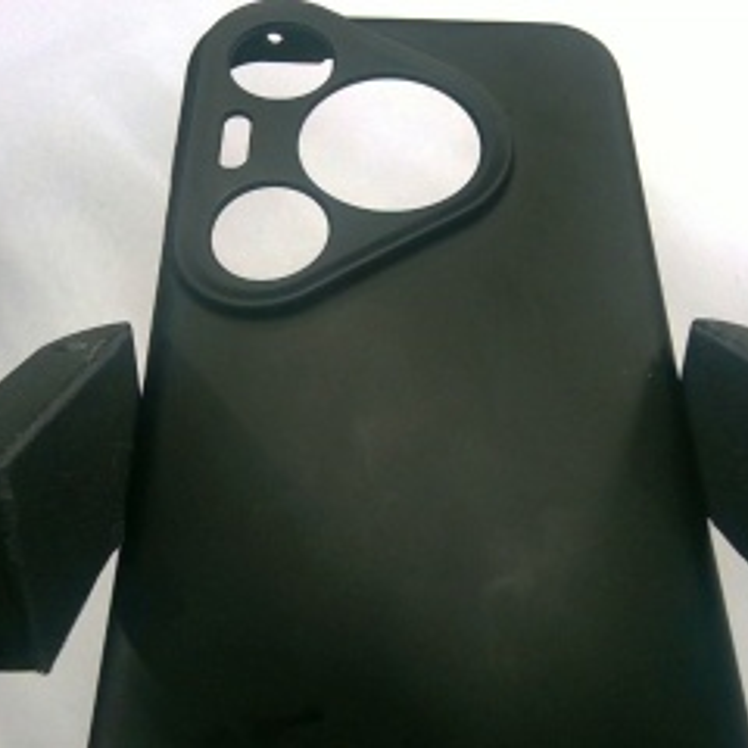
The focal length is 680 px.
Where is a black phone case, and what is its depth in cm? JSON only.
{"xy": [419, 565], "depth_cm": 8.3}
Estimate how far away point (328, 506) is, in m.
0.085
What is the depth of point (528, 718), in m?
0.076
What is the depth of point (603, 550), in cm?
8.3
